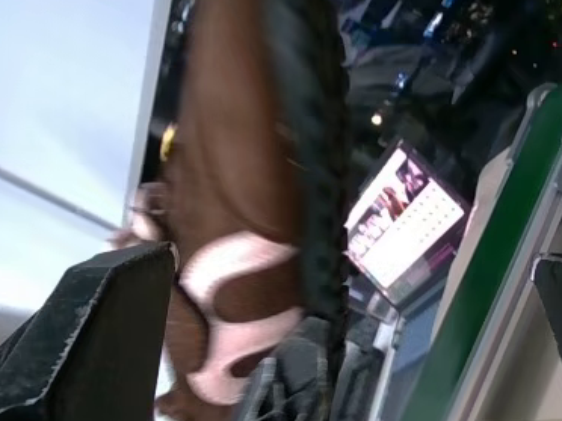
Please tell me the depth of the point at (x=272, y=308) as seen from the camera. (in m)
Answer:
I'd estimate 0.172 metres.
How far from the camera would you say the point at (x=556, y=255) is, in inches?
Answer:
Looks like 3.9 inches.
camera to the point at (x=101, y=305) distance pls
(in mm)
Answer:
About 71 millimetres from the camera.
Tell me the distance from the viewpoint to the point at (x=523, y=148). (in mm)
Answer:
I'd say 538 millimetres.
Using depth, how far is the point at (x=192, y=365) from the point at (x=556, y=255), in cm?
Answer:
Approximately 11.9 centimetres.
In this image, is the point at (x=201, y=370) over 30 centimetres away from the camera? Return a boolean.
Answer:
false
